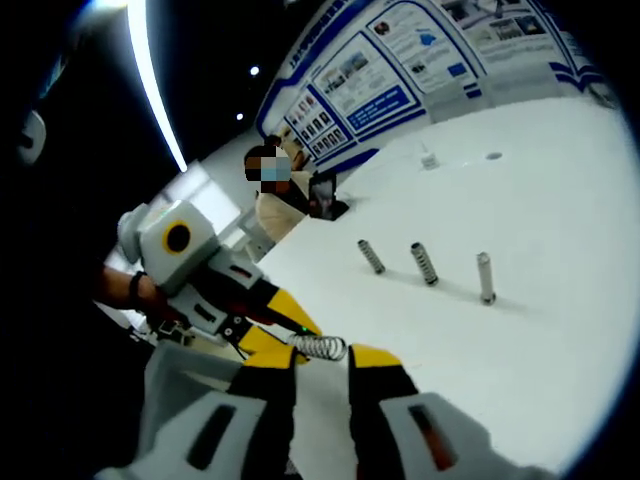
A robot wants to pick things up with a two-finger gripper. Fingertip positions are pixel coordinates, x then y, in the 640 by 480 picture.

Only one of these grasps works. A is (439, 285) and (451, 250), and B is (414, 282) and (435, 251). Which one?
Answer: B

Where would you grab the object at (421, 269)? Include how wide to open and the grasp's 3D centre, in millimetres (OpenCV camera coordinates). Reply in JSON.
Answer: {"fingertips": [[420, 278], [430, 255]], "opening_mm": 34, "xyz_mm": [112, 20, 210]}

